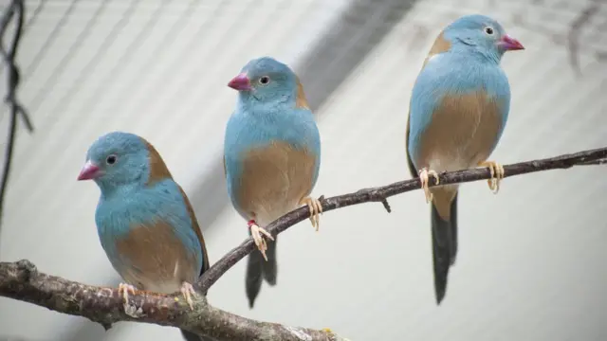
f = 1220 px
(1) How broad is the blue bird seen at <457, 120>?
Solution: 3.8 cm.
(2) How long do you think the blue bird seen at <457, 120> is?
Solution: 11.7 cm.
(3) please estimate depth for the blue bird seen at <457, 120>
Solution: 48.8 cm.
